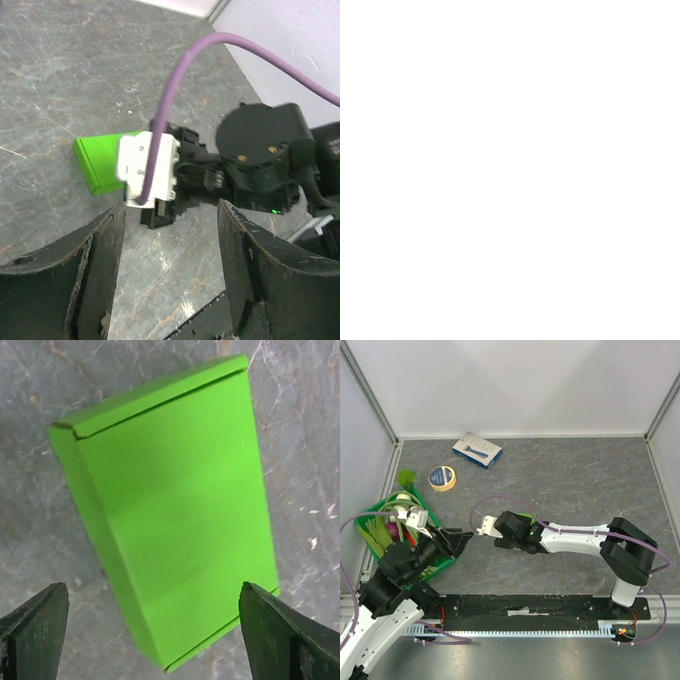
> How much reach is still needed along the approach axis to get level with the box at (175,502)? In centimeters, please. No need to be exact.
4 centimeters
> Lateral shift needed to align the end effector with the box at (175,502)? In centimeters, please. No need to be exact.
right: 1 centimeter
